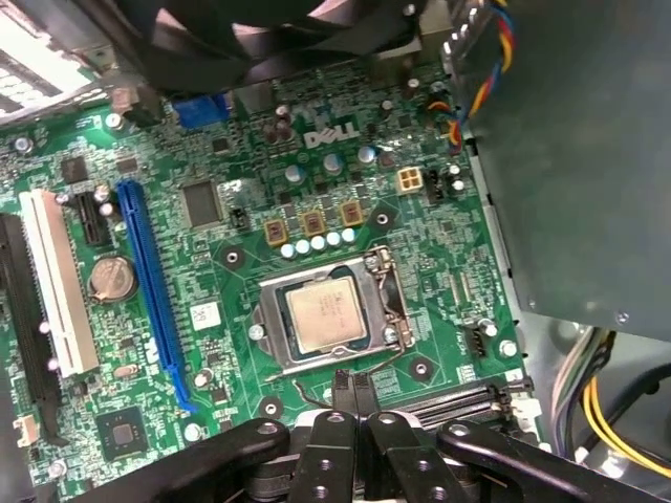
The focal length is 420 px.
In camera coordinates, the surface at (145,102) has a depth of 18.6 cm.
The surface at (21,373) sits 19.8 cm from the camera.
The z-distance from the camera to the surface at (132,240) is 19.2 cm.
Between the surface at (348,154) and the surface at (145,102), the distance is 9.6 cm.
The camera sees the surface at (306,191) at a depth of 20.3 cm.
The z-distance from the camera to the surface at (348,154) is 20.5 cm.
The depth of the surface at (197,133) is 20.4 cm.
Measured from the camera, the surface at (41,315) is 19.0 cm away.
